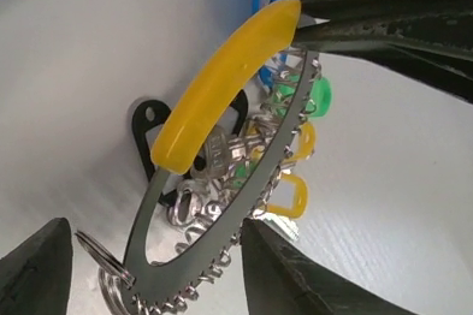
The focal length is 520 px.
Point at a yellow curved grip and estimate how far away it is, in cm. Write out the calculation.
Position in the image: (214, 87)
Opposite edges: (206, 64), (239, 91)
Size in pixels = sqrt((239 - 206)^2 + (91 - 64)^2) = 43 px
Physical size ≈ 1.3 cm
Depth = focal length * physical size / size in pixels = 520 * 1.3 / 43 = 15.7 cm
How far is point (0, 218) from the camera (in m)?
0.19
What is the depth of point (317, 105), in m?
0.28
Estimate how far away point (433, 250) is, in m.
0.37
